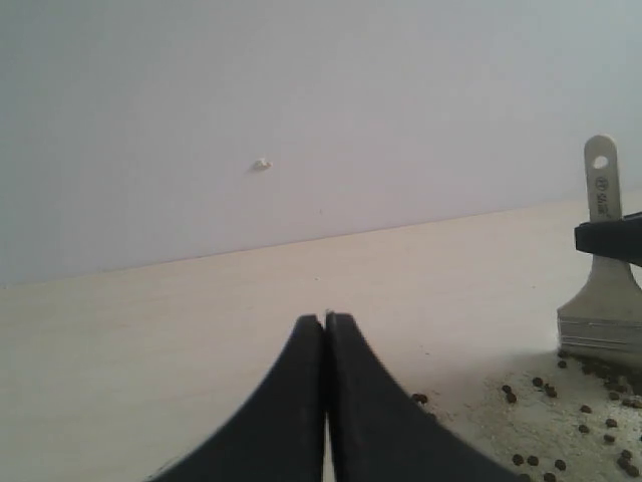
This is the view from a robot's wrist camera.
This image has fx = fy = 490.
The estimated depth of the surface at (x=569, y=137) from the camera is 823 mm.
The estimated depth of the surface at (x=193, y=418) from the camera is 416 mm.
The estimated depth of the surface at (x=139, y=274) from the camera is 666 mm.
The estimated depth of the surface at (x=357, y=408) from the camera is 76 mm.
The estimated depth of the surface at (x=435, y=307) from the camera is 561 mm.
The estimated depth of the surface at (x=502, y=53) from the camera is 726 mm.
